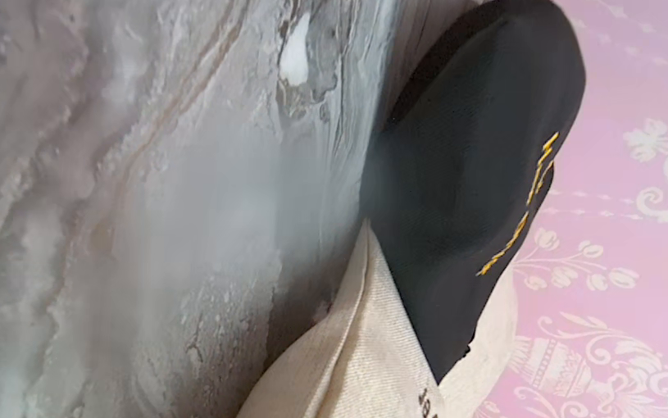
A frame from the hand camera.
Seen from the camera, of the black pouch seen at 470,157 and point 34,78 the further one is the black pouch seen at 470,157.
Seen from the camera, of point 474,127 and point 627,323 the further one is point 627,323.
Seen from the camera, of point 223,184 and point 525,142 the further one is point 525,142.
